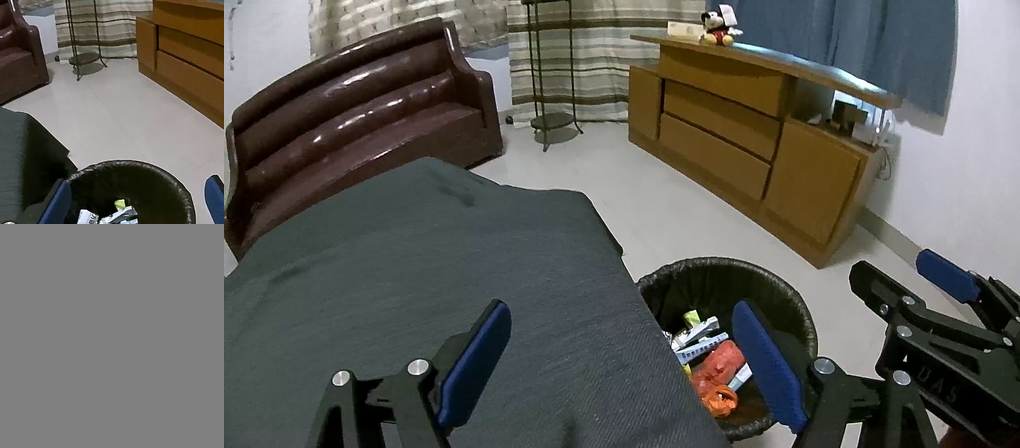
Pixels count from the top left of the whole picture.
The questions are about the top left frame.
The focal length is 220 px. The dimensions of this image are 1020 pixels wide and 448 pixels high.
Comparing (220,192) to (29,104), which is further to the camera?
(29,104)

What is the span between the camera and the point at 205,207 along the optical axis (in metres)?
0.733

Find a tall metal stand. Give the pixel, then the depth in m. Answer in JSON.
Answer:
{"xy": [86, 59], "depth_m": 1.922}

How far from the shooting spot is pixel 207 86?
3.653ft

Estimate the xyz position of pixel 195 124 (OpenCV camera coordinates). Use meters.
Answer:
(0.467, 0.066, 1.183)

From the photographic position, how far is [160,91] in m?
1.538

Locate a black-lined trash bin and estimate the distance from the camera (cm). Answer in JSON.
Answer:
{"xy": [181, 193], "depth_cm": 28.9}

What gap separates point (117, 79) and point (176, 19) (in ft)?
2.566

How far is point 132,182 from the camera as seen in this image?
0.373 meters

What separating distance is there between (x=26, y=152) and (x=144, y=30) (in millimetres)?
1426

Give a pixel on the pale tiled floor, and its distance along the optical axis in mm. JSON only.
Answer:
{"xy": [156, 135], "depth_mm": 1152}

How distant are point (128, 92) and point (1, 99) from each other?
3.340 feet

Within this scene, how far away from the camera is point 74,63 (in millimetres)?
1885

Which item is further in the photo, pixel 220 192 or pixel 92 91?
pixel 92 91

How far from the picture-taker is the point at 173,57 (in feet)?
4.331

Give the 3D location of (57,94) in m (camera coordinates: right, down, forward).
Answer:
(-0.430, -0.134, 1.696)

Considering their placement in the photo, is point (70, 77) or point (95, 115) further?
point (70, 77)

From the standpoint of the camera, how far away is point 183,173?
0.905 meters

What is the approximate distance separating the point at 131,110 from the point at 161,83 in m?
0.366

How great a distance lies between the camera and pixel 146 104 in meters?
1.420
